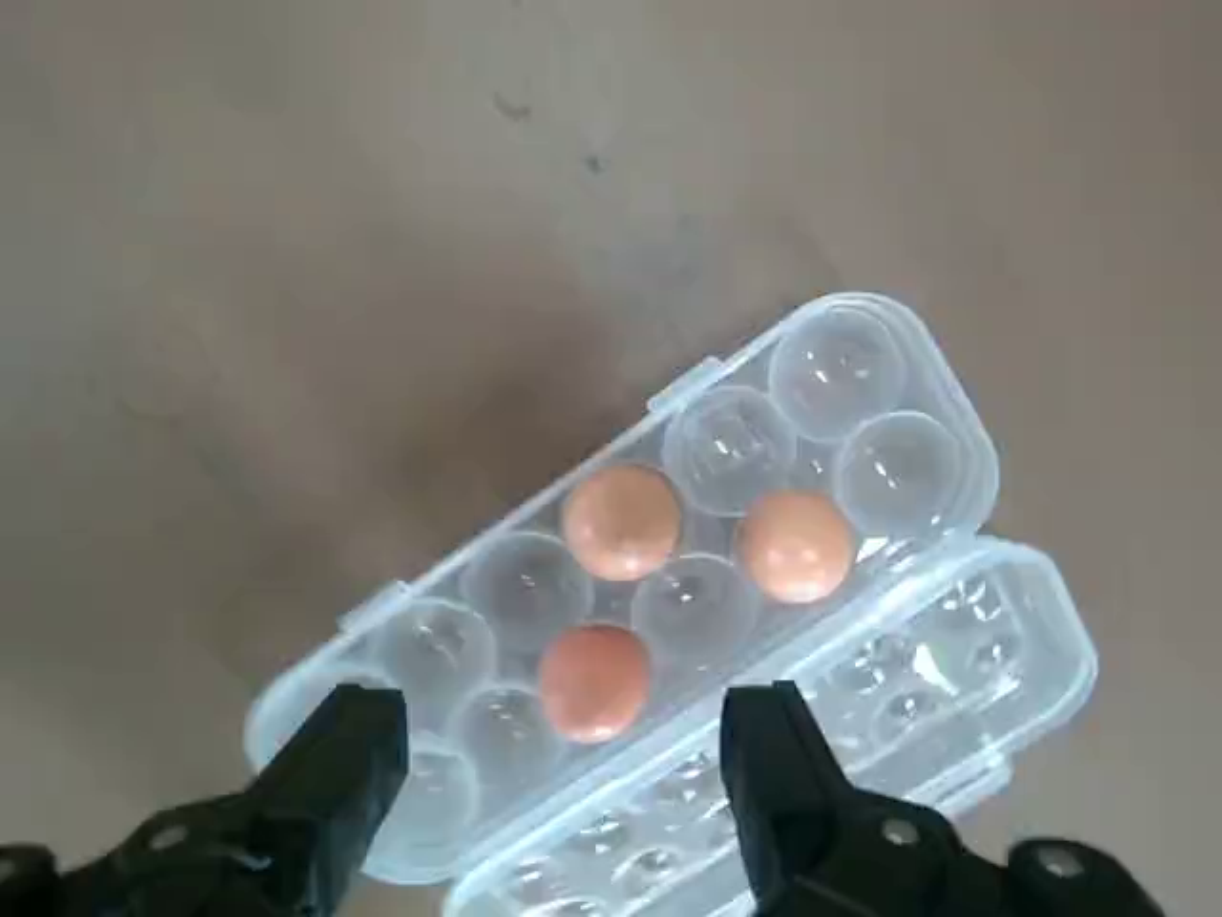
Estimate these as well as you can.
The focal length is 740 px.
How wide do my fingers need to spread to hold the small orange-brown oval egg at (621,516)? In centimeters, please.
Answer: From the image, the width of the small orange-brown oval egg at (621,516) is estimated at 4.3 centimeters.
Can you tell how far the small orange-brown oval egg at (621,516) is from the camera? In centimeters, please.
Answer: The distance from the camera to the small orange-brown oval egg at (621,516) is 26.2 centimeters.
